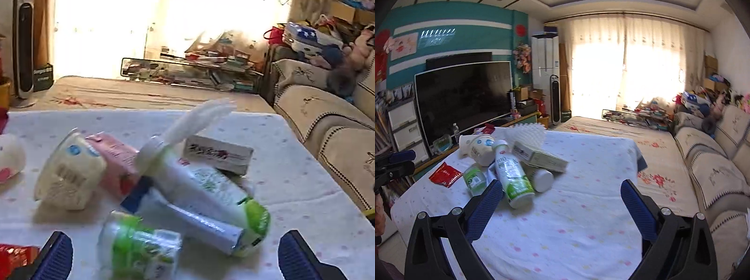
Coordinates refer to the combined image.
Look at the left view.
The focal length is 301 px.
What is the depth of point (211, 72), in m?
2.588
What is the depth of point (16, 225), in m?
0.287
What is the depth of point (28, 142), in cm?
42.3
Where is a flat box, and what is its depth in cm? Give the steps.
Location: (219, 153)
Endpoints: (185, 148), (249, 163)
Apparent size = sqrt((249 - 185)^2 + (163 - 148)^2) = 66 px
Actual size ≈ 7.4 cm
Depth = focal length * actual size / apparent size = 301 * 7.4 / 66 = 33.7 cm
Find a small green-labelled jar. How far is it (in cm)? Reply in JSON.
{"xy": [141, 248], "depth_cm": 23.7}
